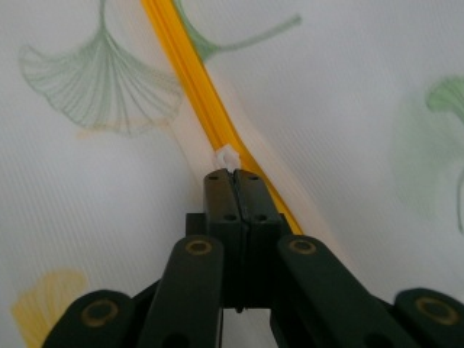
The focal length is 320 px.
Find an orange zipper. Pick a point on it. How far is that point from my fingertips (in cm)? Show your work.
Where the fingertips would meet: pixel (228, 192), depth ~ 11.2 cm
Orange zipper: pixel (187, 65), depth ~ 12.5 cm
Forward = object depth - fingertip depth = 12.5 - 11.2 = 1.3 cm
Right of the fingertips ~ -1.5 cm
Down from the fingertips ~ -4.9 cm
Total distance = sqrt(forward**2 + right**2 + down**2) = sqrt(1.3**2 + (-1.5)**2 + (-4.9)**2) = 5.3 cm
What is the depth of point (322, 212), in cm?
12.8
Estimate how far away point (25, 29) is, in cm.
11.7
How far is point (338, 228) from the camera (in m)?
0.129
